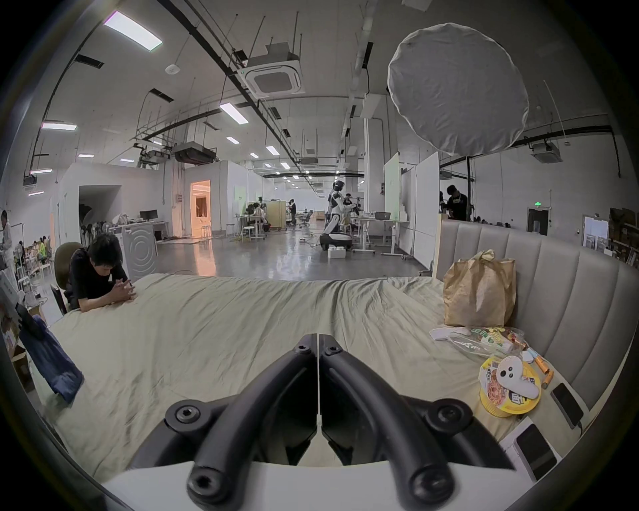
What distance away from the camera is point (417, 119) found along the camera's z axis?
0.825 m

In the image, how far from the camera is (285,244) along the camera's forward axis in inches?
197.43

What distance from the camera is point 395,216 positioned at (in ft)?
11.915

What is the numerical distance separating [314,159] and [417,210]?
17.532ft

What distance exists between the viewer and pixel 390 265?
308.8cm

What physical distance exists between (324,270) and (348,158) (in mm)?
5588

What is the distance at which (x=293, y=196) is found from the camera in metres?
6.924

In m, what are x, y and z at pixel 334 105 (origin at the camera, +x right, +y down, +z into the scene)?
(0.510, -5.050, 5.059)

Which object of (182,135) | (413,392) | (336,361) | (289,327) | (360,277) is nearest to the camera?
(336,361)

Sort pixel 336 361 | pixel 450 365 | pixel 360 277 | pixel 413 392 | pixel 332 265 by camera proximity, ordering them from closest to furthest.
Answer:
pixel 336 361
pixel 413 392
pixel 450 365
pixel 360 277
pixel 332 265

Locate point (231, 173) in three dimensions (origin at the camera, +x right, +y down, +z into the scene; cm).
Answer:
(-334.0, -310.6, 619.9)

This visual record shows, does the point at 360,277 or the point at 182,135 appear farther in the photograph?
the point at 182,135

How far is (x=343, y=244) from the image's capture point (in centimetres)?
391.9

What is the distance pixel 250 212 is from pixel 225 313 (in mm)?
6041

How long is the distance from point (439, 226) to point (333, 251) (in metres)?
2.589

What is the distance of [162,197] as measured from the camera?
5.312 m

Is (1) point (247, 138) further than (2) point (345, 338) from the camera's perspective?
Yes

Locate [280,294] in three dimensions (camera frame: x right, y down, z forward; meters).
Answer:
(-0.178, 0.175, 0.841)

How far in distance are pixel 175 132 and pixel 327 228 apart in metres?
6.854

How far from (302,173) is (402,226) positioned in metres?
4.628

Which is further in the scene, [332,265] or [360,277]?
[332,265]

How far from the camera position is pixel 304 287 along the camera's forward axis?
3.025 feet

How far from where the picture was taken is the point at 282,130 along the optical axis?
6.299 meters
